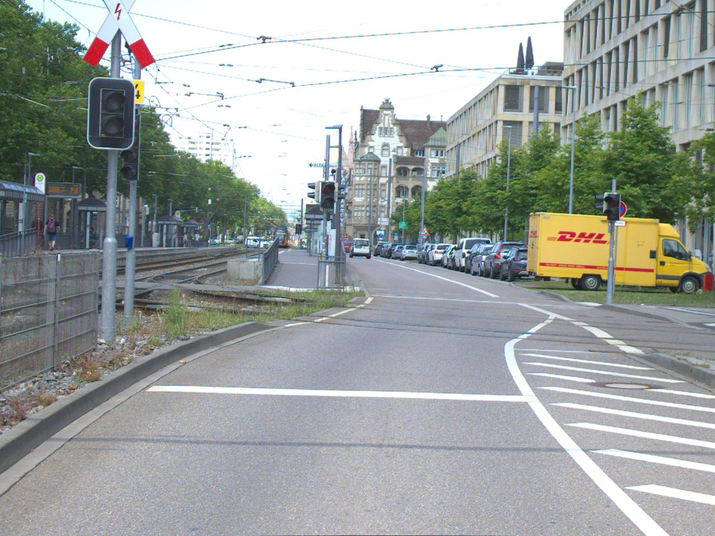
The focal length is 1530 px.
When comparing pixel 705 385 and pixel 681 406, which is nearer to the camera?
pixel 681 406

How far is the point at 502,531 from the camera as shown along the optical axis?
7.81m

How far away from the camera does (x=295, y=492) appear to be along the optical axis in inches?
350

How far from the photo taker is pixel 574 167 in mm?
73161

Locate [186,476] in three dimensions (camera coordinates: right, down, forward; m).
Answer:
(-1.04, 1.26, 9.30)

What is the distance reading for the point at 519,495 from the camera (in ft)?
29.3

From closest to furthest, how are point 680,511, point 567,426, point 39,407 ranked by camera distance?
point 680,511
point 39,407
point 567,426

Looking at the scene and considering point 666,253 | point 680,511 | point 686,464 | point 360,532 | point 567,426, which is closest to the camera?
point 360,532

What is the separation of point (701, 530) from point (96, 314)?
869cm

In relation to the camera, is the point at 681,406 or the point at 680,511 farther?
the point at 681,406

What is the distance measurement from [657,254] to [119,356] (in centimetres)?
4199

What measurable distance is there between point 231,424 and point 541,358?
26.7 feet

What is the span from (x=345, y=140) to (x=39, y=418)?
107ft

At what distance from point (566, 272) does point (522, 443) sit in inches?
1785

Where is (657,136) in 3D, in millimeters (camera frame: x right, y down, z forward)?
(12085, -5273, 61607)

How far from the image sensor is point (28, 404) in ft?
36.5

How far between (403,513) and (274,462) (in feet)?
6.29

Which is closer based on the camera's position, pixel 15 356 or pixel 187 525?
pixel 187 525

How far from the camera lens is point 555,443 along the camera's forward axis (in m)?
11.2

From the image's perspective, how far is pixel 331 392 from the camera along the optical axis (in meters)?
14.4

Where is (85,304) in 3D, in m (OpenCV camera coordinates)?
(-2.62, 0.35, 14.80)

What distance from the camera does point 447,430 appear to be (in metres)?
11.9

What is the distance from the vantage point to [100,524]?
312 inches
